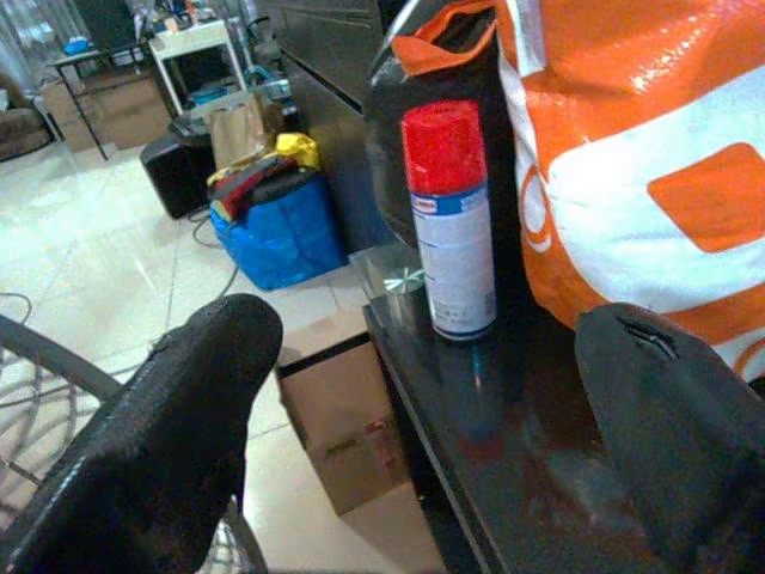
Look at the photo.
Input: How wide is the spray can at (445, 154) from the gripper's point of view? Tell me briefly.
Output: Somewhere near 5.6 cm.
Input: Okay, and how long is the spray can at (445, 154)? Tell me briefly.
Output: About 19.5 cm.
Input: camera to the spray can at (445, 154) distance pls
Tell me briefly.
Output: 33.7 cm, roughly.
